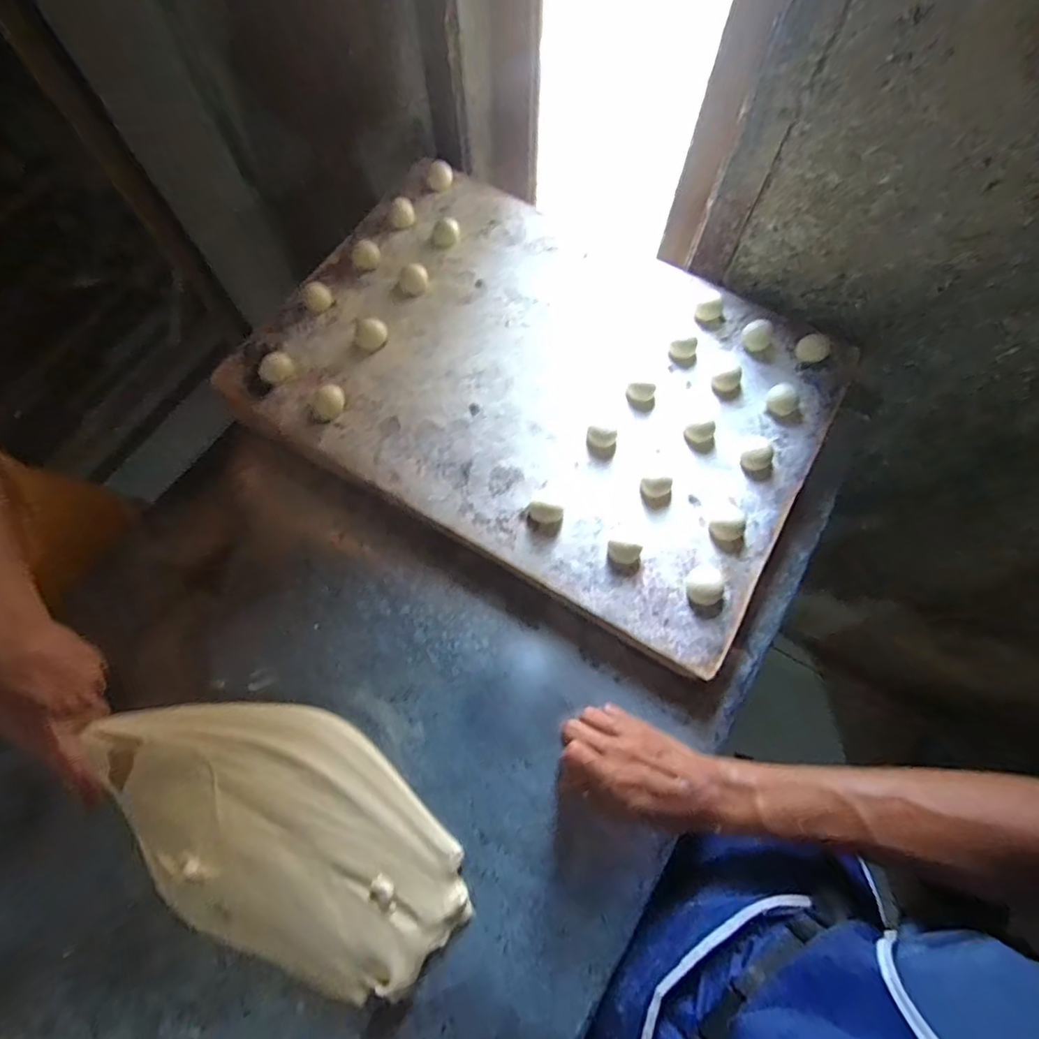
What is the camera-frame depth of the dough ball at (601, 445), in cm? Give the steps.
Edges: (602, 426), (602, 461)
Actual size across the line of sight ≈ 3.6 cm
Size in pixels = 461 - 426 = 35 px
Focal length ≈ 520 px
Depth = focal length × actual size / size in pixels = 520 × 3.6 / 35 = 53.5 cm
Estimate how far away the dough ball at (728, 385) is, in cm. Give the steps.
Edges: (728, 368), (728, 400)
Actual size across the line of sight ≈ 3.4 cm
Size in pixels = 400 - 368 = 32 px
Depth = focal length × actual size / size in pixels = 520 × 3.4 / 32 = 55.2 cm
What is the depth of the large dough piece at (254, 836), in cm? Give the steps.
Edges: (118, 713), (404, 996)
Actual size across the line of sight ≈ 33.8 cm
Size in pixels = √((404 - 118)² + (996 - 713)²) = 402 px
Depth = focal length × actual size / size in pixels = 520 × 33.8 / 402 = 43.7 cm
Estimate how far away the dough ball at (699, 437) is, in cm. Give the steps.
Edges: (700, 421), (700, 453)
Actual size across the line of sight ≈ 3.3 cm
Size in pixels = 453 - 421 = 32 px
Depth = focal length × actual size / size in pixels = 520 × 3.3 / 32 = 53.6 cm
